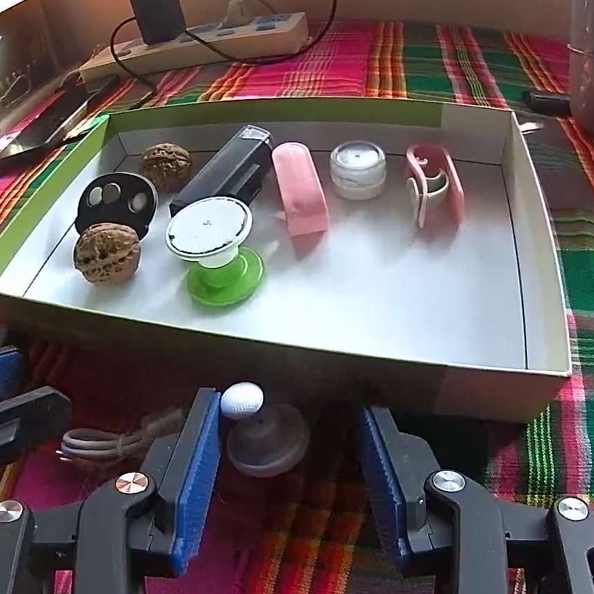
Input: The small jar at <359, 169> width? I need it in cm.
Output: About 2.7 cm
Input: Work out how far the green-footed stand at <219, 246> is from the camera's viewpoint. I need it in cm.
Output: About 15.0 cm
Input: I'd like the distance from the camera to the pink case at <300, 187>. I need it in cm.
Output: About 17.9 cm
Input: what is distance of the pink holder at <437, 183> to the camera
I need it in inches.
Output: About 7.2 in
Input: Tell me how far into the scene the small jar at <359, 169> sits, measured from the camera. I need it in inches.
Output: About 7.4 in
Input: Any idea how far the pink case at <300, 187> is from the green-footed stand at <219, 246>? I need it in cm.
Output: About 5.1 cm
